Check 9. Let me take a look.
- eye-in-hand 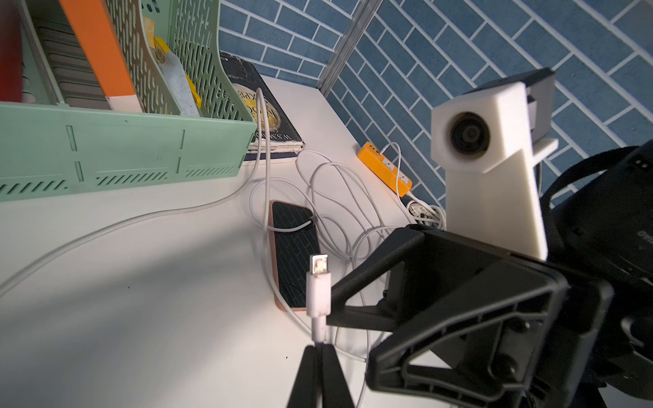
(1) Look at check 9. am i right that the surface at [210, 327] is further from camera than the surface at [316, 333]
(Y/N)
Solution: Y
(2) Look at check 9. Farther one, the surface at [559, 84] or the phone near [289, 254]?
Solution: the surface at [559, 84]
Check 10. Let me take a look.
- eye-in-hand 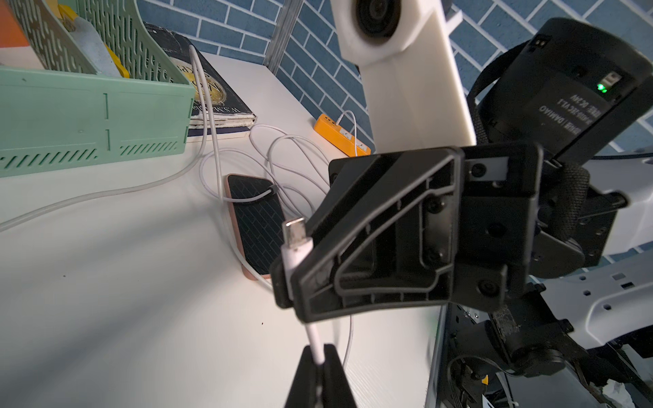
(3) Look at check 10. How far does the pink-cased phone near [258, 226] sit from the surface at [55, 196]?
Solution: 176mm
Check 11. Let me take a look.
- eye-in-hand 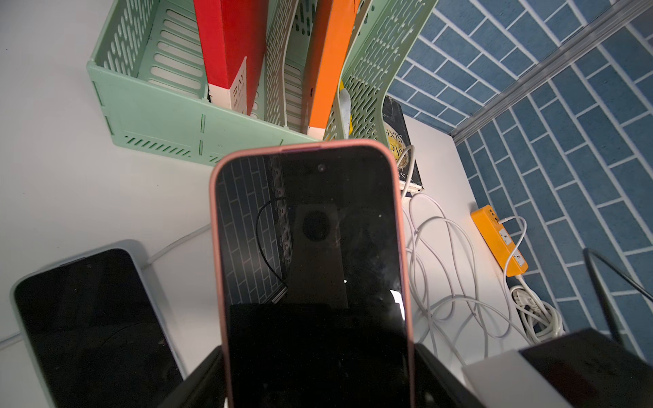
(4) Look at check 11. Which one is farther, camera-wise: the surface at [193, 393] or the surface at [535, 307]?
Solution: the surface at [535, 307]
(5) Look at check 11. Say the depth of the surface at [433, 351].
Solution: 338mm
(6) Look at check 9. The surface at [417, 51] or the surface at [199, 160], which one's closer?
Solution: the surface at [199, 160]
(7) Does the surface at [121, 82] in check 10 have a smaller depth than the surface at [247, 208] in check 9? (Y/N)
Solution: Y
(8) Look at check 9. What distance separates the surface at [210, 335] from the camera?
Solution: 211mm
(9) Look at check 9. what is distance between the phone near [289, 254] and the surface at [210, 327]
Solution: 112mm
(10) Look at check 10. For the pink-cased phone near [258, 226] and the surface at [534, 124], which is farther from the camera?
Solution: the pink-cased phone near [258, 226]
